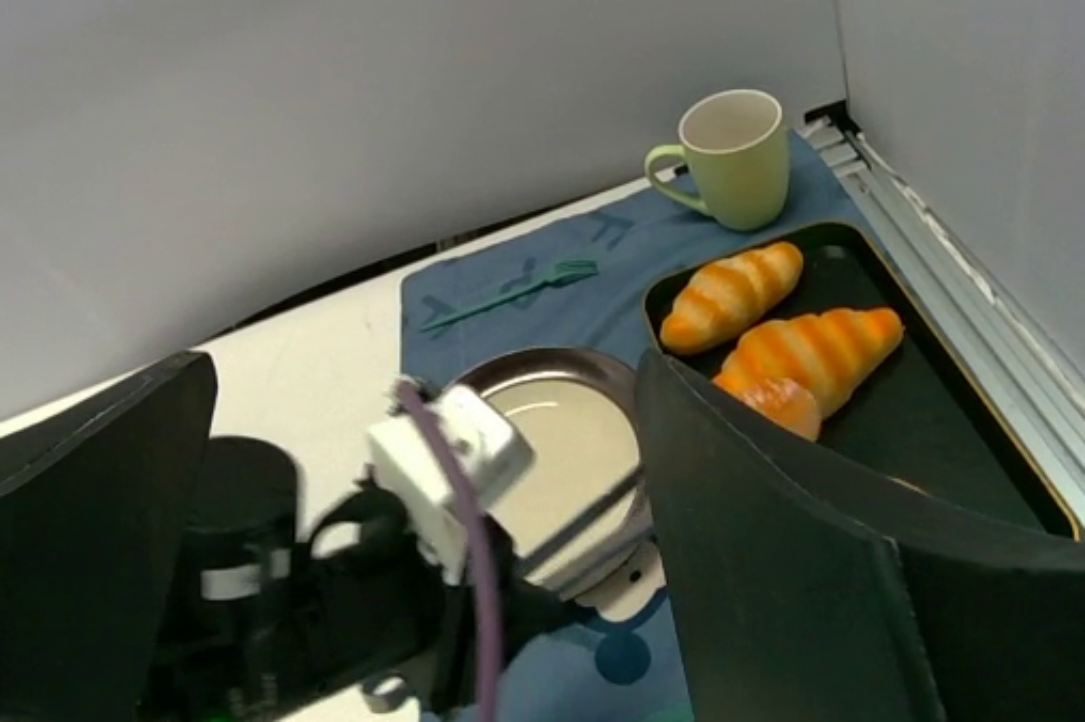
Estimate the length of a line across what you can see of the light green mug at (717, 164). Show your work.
Actual size ~ 11.1 cm
Edges: (717, 92), (717, 223)
Size in the image = 223 - 92 = 131 px
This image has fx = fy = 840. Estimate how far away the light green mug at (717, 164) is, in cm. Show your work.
Depth = focal length * actual size / size in the image = 840 * 11.1 / 131 = 71.2 cm
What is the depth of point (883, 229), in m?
0.70
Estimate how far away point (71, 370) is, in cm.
97.1
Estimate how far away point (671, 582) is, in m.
0.13
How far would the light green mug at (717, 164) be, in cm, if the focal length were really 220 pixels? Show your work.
Depth = focal length * actual size / size in the image = 220 * 11.1 / 131 = 18.6 cm
